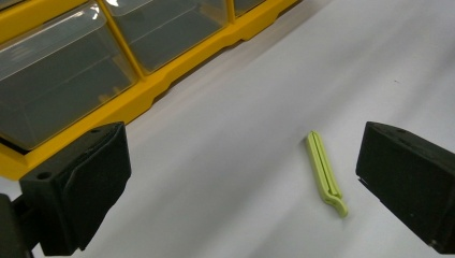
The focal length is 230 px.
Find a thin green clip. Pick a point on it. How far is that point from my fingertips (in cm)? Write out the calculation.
Where the fingertips would meet: pixel (248, 133), depth ~ 11.2 cm
Thin green clip: pixel (331, 194), depth ~ 16.5 cm
Ahead = object depth - fingertip depth = 16.5 - 11.2 = 5.3 cm
Right of the fingertips ~ 6.4 cm
Down from the fingertips ~ 4.4 cm
Straight-line distance = sqrt(ahead**2 + right**2 + down**2) = sqrt(5.3**2 + 6.4**2 + 4.4**2) = 9.4 cm
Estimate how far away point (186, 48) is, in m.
0.245
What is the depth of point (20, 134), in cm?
18.7
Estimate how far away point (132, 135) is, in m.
0.223
